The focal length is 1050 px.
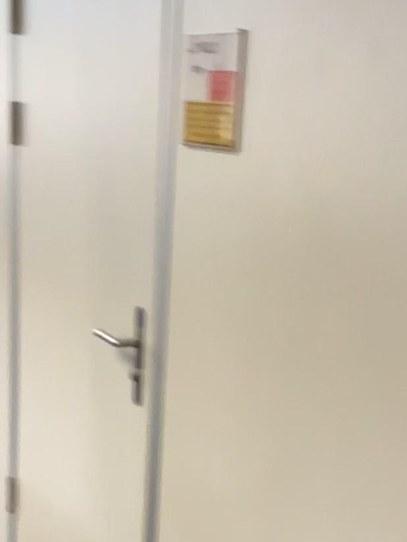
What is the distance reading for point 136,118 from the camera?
8.18 feet

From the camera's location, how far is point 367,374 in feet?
5.41

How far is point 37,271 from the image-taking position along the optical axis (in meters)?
3.03

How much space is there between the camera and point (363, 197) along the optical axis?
5.45ft

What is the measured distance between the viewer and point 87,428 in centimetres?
267

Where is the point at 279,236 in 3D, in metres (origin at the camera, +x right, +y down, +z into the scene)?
(0.13, -0.06, 1.89)

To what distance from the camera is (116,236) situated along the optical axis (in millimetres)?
2500

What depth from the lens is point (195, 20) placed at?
2.13m

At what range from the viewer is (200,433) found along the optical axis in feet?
7.07

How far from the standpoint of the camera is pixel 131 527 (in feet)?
8.05

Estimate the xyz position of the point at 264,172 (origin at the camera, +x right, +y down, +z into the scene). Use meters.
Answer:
(0.11, -0.18, 1.93)
